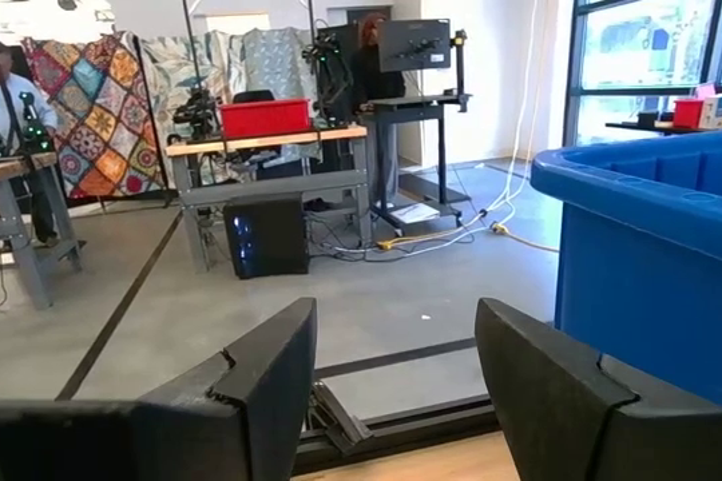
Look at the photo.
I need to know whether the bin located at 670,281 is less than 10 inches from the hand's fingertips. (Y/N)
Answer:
Y
